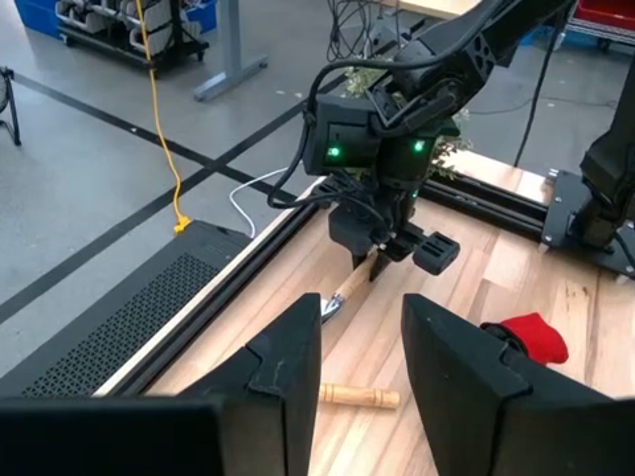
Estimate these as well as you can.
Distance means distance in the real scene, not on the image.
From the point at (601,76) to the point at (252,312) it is 3.987 meters.
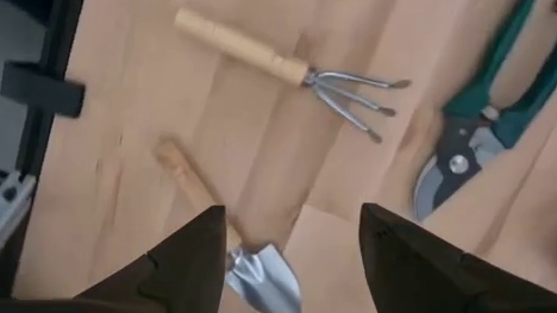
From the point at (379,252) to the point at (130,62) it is 0.236 meters.
